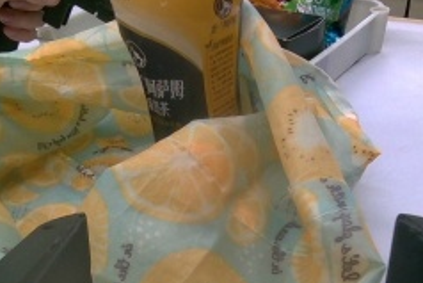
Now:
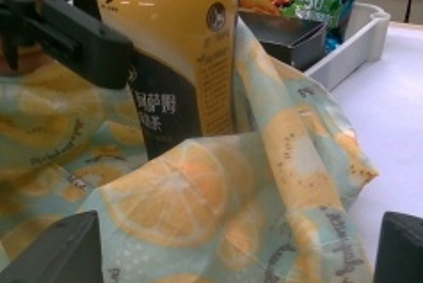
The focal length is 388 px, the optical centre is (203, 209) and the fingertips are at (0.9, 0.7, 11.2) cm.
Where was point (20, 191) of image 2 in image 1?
[29, 181]
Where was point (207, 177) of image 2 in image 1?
[213, 156]
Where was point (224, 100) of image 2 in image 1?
[230, 86]
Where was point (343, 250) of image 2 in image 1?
[342, 218]
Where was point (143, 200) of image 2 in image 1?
[153, 178]
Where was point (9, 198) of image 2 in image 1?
[19, 187]
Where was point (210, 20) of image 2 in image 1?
[217, 7]
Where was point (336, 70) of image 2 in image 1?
[337, 62]
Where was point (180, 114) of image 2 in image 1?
[188, 100]
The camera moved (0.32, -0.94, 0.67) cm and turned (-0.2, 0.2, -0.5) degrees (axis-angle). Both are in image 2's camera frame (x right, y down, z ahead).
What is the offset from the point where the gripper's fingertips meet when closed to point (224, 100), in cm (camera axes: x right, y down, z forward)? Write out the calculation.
In image 1: (230, 86)
Lens distortion: small
With the camera's turn undone = (230, 86) rotated by (0.2, -0.2, 0.5) degrees = (230, 85)
Shift in y = 85 - 100 = -15 px
Pixels from centre = 85 - 209 = -124 px
Depth = (focal length × move down - pixels from centre × move ahead) / shift = (388 × (-0.94) - (-124) × 0.67) / (-15) = (-364.72 - (-83.08)) / (-15) = -281.64 / (-15) = 18.8 cm
Right of the camera = (x - centre x) × depth / focal length = (224 - 203) × 18.8 / 388 = 1.0 cm
Down from the camera = (y - centre y) × depth / focal length = (100 - 209) × 18.8 / 388 = -5.3 cm
Offset = (right, down, depth) - fingertips = (1.0, -5.3, 18.8) - (0.9, 0.7, 11.2) = (0.1, -6.0, 7.6) cm
Would the fingertips close on that exact spot? no
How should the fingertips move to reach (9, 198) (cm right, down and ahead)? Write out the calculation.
In image 1: (19, 187)
Lens distortion: small
With the camera's turn undone = (19, 187) rotated by (0.2, -0.2, 0.5) degrees = (18, 184)
Shift in y = 184 - 198 = -14 px
Pixels from centre = 184 - 209 = -25 px
Depth = (focal length × move down - pixels from centre × move ahead) / shift = (388 × (-0.94) - (-25) × 0.67) / (-14) = (-364.72 - (-16.75)) / (-14) = -347.97 / (-14) = 24.9 cm
Right of the camera = (x - centre x) × depth / focal length = (9 - 203) × 24.9 / 388 = -12.4 cm
Down from the camera = (y - centre y) × depth / focal length = (198 - 209) × 24.9 / 388 = -0.7 cm
Offset = (right, down, depth) - fingertips = (-12.4, -0.7, 24.9) - (0.9, 0.7, 11.2) = (-13.3, -1.4, 13.7) cm
Would the fingertips close on that exact spot? no
